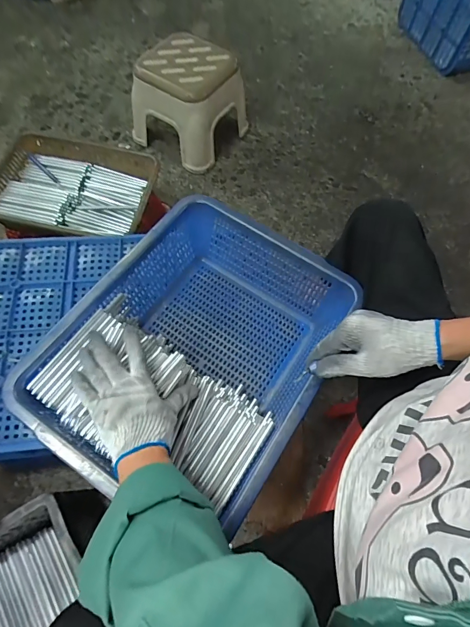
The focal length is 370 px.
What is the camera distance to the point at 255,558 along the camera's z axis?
0.23 meters

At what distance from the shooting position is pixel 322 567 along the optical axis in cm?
35.8

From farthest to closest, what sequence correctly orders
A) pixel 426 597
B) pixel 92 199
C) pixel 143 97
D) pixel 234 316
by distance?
pixel 143 97
pixel 92 199
pixel 234 316
pixel 426 597

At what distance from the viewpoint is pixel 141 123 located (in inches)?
44.82

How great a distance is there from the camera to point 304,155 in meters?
1.17

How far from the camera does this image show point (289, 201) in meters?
1.10

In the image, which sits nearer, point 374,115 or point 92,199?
point 92,199

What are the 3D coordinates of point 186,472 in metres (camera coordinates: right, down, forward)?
(-0.064, 0.210, 0.482)

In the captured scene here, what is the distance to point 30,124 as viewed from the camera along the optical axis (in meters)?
1.20

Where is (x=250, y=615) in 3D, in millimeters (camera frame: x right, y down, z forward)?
(8, 158, 191)

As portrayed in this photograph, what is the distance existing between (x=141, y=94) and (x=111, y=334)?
85.4 cm

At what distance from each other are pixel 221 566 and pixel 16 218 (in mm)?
861

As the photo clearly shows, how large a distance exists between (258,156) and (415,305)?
2.788ft

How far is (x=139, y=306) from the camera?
64.0 cm

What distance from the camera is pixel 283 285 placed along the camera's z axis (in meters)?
0.65

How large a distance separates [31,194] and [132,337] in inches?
24.04

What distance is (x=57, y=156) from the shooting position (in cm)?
94.5

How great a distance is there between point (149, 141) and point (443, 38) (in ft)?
3.51

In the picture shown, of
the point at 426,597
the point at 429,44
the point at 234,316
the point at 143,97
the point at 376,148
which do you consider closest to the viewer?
the point at 426,597

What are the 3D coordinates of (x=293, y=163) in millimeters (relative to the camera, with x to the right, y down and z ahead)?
(186, -480, 1171)

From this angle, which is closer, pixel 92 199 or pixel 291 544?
pixel 291 544

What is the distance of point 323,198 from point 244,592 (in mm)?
1041

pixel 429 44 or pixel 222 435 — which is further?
pixel 429 44
